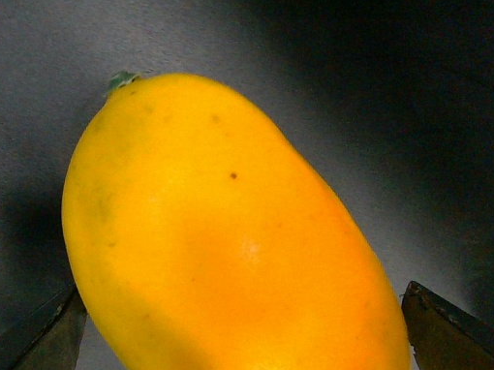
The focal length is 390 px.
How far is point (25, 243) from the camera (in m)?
0.106
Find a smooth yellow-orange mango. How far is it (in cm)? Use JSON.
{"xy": [230, 278], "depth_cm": 7.0}
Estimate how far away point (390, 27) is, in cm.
11.2
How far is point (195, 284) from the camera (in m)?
0.069
